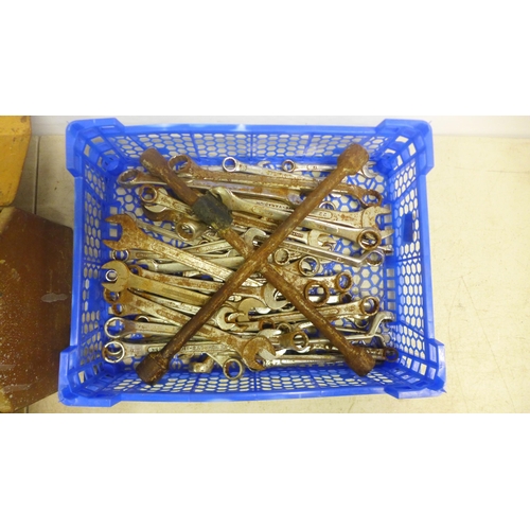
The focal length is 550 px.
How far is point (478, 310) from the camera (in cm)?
72.2
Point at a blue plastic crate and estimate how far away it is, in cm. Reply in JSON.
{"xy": [275, 147], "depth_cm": 67.3}
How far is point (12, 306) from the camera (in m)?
0.586
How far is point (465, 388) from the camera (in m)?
0.715
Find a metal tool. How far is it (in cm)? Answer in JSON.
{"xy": [253, 259], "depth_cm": 61.7}
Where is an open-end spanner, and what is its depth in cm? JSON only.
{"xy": [206, 331], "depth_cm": 64.0}
